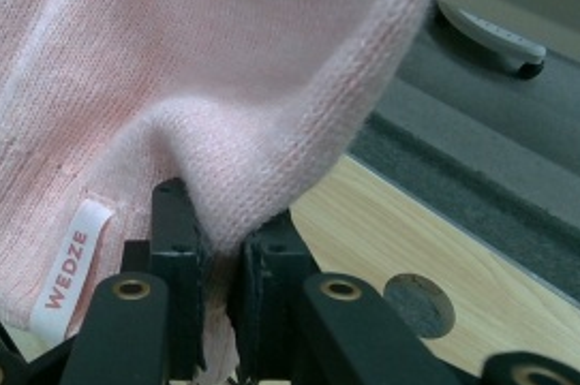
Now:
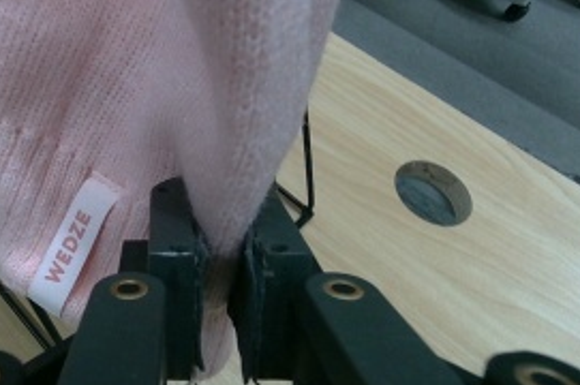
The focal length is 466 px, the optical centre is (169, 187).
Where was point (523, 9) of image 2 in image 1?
[537, 67]
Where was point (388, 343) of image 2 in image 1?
on the gripper
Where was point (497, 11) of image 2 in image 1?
[511, 69]
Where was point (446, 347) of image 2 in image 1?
out of view
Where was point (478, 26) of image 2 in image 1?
[492, 85]
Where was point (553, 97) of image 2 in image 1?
[572, 155]
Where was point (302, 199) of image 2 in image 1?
hidden
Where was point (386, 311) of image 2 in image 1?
on the gripper
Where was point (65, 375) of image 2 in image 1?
on the gripper
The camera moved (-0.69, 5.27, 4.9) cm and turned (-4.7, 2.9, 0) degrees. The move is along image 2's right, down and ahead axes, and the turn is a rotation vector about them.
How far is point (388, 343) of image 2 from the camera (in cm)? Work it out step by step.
In image 1: it moves with the camera, so can't triangulate
Estimated depth ≈ 5.8 cm
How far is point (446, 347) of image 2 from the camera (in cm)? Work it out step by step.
In image 1: out of view, so can't triangulate
Estimated depth ≈ 23.7 cm
